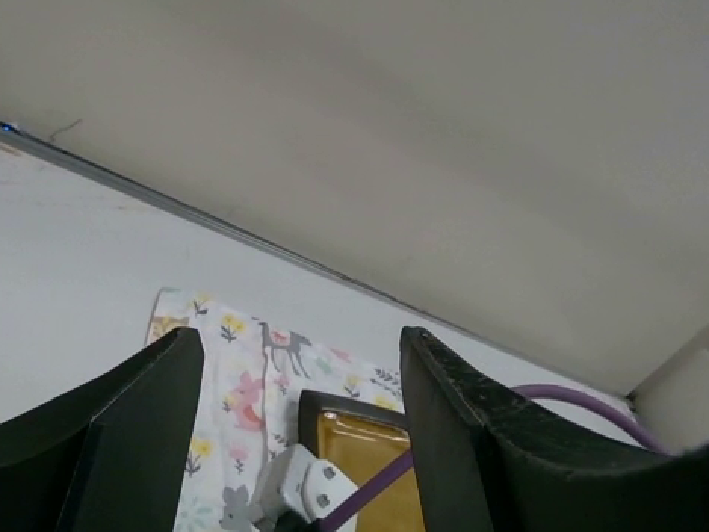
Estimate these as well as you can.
Of the point at x=390, y=416 and the point at x=676, y=129, the one sitting further away is the point at x=676, y=129.
The estimated depth of the point at x=331, y=111 from the camera is 73.5cm.
The distance from the camera to the point at x=124, y=293 is 60.5cm.
In camera coordinates, the point at x=179, y=17 has a depth of 65.1cm.
In the comparison between the point at x=77, y=396 and the point at x=552, y=38, the closer to the camera is the point at x=77, y=396.
In the real scene, the point at x=179, y=17 and the point at x=124, y=293 are separated by 31.4cm, point to point.
